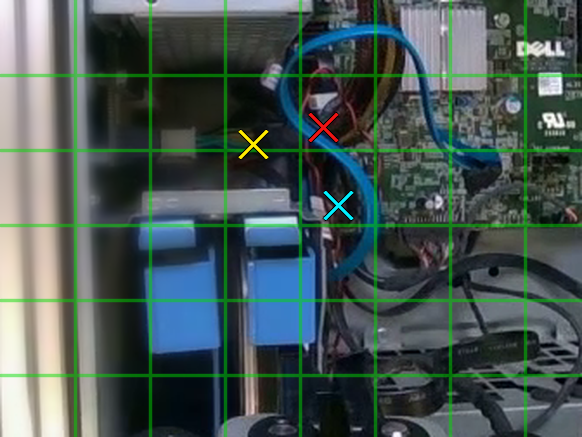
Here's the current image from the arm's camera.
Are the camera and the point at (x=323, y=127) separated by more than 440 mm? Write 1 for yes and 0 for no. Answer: 0
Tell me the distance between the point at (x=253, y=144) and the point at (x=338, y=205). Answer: About 43 mm
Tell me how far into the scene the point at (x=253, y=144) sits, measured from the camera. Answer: About 286 mm
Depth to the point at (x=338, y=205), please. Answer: About 287 mm
